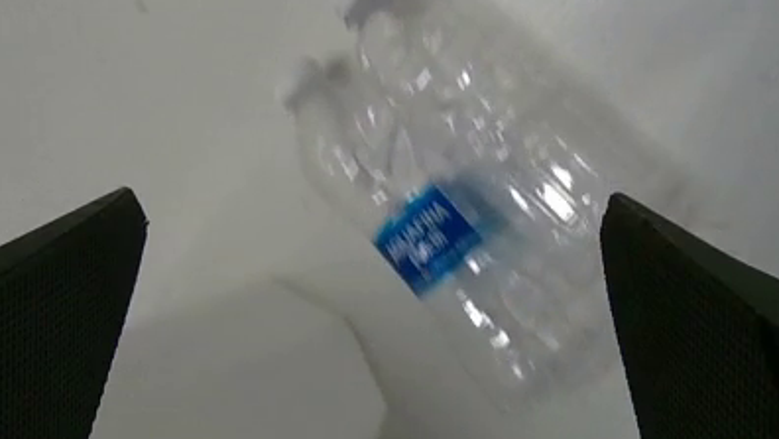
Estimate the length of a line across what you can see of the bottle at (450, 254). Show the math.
True span: about 24.3 cm
Edges: (281, 95), (581, 378)
Span in pixels = sqrt((581 - 281)^2 + (378 - 95)^2) = 412 px
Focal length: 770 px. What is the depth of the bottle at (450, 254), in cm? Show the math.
Depth = focal length * true span / span in pixels = 770 * 24.3 / 412 = 45.4 cm
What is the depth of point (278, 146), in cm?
48.7
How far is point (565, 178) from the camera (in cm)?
41.3
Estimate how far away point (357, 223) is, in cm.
47.4
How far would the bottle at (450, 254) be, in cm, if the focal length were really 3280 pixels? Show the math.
Depth = focal length * true span / span in pixels = 3280 * 24.3 / 412 = 193.5 cm
